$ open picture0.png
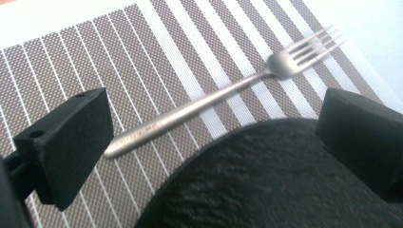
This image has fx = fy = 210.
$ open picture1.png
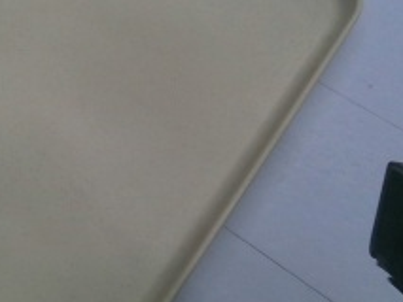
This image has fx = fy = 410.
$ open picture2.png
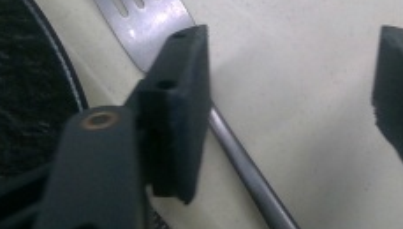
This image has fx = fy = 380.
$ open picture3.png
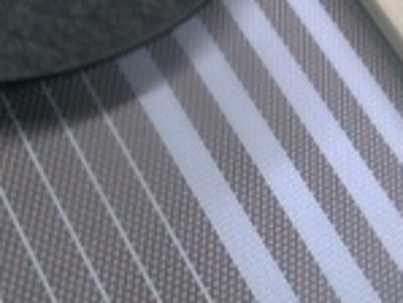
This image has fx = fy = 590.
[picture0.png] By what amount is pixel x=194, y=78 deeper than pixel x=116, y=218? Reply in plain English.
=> The depth of pixel x=194, y=78 minus the depth of pixel x=116, y=218 comes out to 3.2 centimetres.
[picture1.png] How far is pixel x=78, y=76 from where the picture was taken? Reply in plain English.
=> The photo places pixel x=78, y=76 at a depth of 19.9 centimetres.
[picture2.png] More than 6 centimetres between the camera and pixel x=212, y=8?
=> Yes
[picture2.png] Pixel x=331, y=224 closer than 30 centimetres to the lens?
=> Yes
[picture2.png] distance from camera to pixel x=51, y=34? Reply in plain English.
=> Pixel x=51, y=34 sits 11.0 centimetres from the camera.
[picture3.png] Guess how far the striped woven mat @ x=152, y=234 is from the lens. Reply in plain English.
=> By my estimate, the striped woven mat @ x=152, y=234 is 17.7 centimetres from the camera.
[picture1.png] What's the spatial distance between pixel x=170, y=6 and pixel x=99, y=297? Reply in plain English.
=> Pixel x=99, y=297 lies at a distance from pixel x=170, y=6 of about 15.2 centimetres.
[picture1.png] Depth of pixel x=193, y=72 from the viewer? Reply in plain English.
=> The photo places pixel x=193, y=72 at a depth of 20.9 centimetres.
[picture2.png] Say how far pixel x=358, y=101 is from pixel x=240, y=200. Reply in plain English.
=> The distance of pixel x=358, y=101 from pixel x=240, y=200 is about 5.3 centimetres.
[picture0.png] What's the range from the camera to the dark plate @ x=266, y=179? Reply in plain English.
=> The dark plate @ x=266, y=179 sits 13.0 centimetres from the camera.
